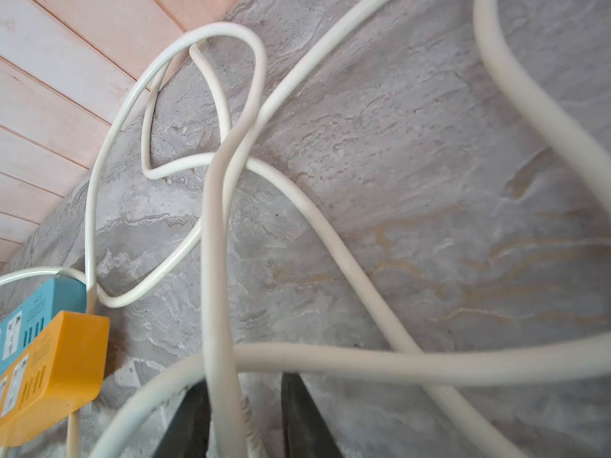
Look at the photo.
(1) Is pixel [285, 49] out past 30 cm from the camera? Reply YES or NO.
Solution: NO
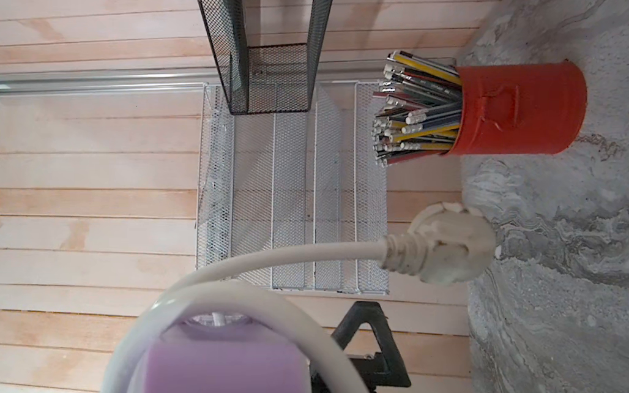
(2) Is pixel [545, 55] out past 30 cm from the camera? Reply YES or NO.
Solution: YES
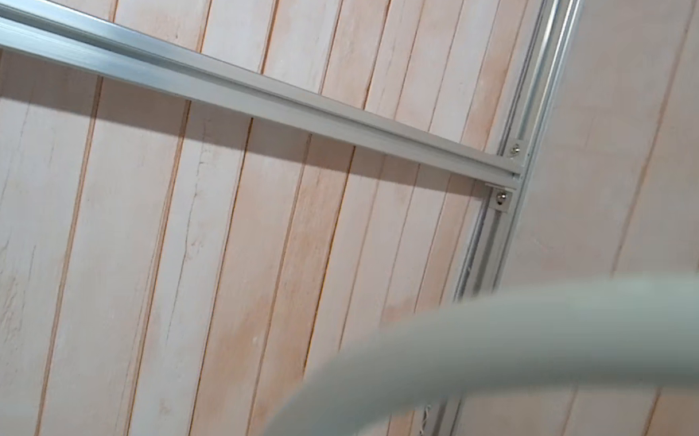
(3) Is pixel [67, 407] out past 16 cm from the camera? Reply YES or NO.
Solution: YES
